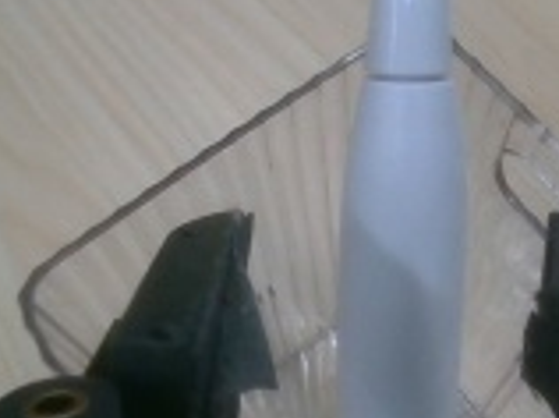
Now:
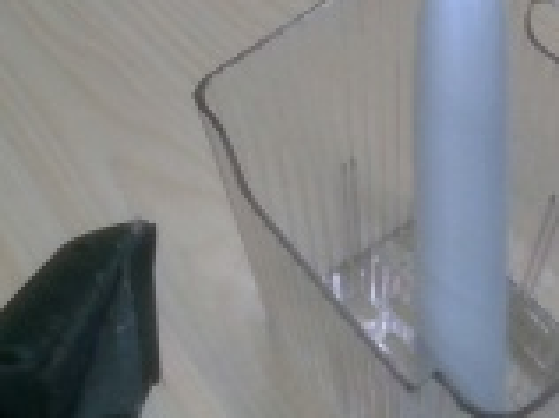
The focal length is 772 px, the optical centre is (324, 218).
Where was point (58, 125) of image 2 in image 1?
out of view
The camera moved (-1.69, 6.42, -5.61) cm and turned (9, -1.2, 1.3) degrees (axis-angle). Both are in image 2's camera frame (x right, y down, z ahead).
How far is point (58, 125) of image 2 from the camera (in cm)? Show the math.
Match in image 1: out of view, so can't triangulate
Depth ~ 32.6 cm
